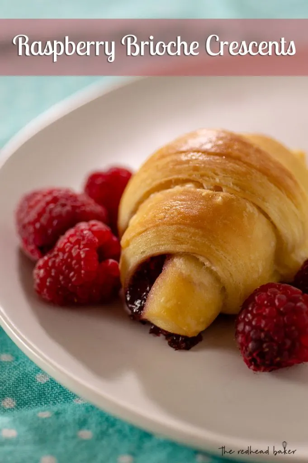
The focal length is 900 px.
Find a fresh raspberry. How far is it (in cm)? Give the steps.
Position in the image: (53, 217)
Edges: (18, 232), (92, 200)
Apparent span = √((92 - 18)² + (232 - 200)²) = 81 px
Actual span ≈ 2.2 cm
Distance from the camera = focal length · actual span / apparent span = 900 · 2.2 / 81 = 24.4 cm
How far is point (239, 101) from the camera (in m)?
0.313
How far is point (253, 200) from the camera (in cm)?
22.2
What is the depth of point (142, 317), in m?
0.221
